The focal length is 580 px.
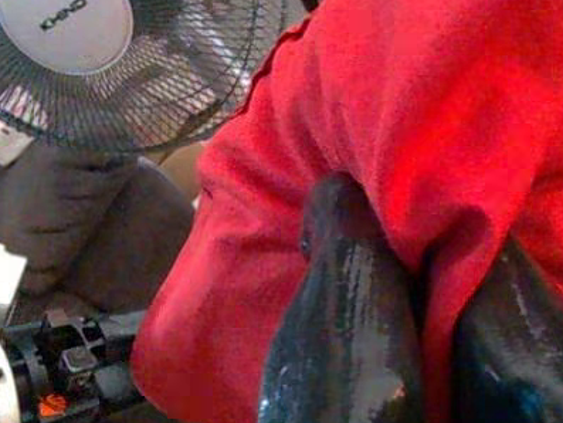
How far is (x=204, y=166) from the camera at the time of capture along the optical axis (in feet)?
0.48

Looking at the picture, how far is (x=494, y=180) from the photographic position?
0.206 feet

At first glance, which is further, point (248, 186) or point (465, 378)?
point (248, 186)

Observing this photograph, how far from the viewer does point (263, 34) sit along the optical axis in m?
0.48

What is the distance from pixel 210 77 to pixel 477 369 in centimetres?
46.2

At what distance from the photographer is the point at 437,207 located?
0.208ft

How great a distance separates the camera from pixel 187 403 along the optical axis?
0.522 ft

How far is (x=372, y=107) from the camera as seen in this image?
0.07 m

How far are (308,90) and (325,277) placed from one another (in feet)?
0.15

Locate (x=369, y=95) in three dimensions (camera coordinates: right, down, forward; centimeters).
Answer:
(1.1, -1.5, 7.2)

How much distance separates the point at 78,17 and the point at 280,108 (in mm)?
381

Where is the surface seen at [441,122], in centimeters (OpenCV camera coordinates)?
(1.9, -1.0, 6.5)

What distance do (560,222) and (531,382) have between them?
52mm

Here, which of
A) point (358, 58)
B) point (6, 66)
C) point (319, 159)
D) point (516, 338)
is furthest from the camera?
point (6, 66)

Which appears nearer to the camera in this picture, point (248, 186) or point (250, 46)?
point (248, 186)

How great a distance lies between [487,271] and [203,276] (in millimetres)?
93

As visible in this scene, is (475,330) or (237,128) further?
(237,128)

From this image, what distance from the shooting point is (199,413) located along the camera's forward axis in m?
0.16

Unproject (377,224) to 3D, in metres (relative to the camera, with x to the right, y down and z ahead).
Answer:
(0.012, 0.002, 0.068)

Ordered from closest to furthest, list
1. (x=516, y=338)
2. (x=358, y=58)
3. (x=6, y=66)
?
(x=516, y=338), (x=358, y=58), (x=6, y=66)

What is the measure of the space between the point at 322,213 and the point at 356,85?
0.02m

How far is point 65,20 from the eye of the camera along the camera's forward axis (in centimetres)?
44.5

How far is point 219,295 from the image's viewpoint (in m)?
0.14
